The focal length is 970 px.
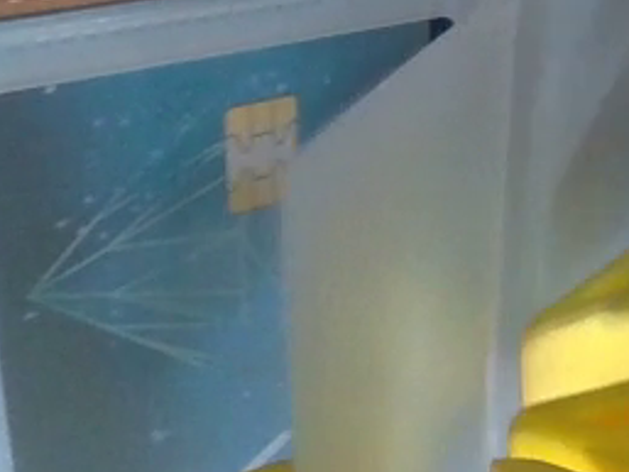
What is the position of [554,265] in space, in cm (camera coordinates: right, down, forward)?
(3.6, 0.4, 14.1)

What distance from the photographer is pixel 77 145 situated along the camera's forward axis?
0.082 metres

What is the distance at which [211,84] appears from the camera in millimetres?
88

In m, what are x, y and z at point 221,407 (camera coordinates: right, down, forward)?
(-0.009, 0.017, 0.102)

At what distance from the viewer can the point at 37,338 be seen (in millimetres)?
87

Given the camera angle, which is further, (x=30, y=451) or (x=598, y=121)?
(x=598, y=121)

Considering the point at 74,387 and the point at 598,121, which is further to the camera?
the point at 598,121

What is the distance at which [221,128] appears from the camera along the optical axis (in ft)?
0.297

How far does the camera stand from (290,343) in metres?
0.101

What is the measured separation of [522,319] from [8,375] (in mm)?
77

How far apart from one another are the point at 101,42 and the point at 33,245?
18mm

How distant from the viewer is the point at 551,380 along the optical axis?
128 millimetres

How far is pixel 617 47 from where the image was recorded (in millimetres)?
133

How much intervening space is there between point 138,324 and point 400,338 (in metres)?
0.035

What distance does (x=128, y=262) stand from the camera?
3.52 inches

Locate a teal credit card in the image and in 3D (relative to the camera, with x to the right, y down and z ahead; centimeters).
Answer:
(157, 277), at (-1.4, 0.4, 9.2)

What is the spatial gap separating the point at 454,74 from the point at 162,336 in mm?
45
